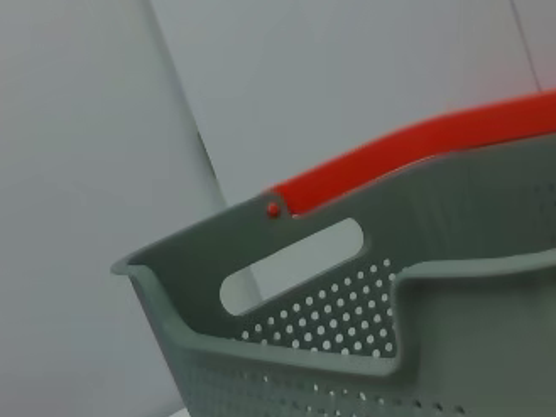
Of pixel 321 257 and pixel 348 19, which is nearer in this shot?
pixel 348 19

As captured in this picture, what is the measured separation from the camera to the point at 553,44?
0.606 metres

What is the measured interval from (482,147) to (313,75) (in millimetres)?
187

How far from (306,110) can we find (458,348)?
508 millimetres

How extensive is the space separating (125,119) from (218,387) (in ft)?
1.570

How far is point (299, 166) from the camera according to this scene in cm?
85.4

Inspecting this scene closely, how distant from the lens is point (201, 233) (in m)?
0.612

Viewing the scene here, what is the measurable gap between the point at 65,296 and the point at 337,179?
342 millimetres

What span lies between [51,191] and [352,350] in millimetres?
359

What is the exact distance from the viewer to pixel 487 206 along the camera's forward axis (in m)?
0.656

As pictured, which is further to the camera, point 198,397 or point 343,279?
point 343,279

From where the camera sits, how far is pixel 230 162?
0.942 meters

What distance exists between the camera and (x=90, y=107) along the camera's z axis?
36.09 inches

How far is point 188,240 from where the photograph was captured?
605 mm

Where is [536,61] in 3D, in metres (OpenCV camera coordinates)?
(0.150, -0.086, 0.621)

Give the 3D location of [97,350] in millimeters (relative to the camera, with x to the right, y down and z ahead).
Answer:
(-163, 128, 909)

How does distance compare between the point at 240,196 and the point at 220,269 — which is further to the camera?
the point at 240,196

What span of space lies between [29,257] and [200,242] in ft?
1.068

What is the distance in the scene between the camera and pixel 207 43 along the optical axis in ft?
2.931

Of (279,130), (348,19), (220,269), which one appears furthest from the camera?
(279,130)

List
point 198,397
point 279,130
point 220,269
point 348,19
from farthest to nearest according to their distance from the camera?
point 279,130 → point 348,19 → point 220,269 → point 198,397

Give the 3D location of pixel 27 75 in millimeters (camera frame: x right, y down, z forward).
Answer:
(-220, -118, 891)

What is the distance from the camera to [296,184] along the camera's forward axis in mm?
652
